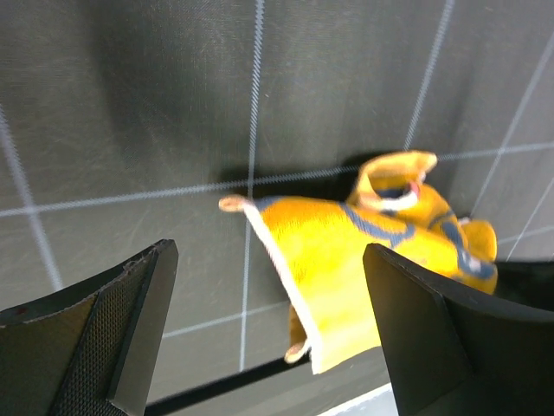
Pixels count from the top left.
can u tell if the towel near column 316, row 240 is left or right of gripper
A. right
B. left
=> A
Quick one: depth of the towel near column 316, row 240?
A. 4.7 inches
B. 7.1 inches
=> B
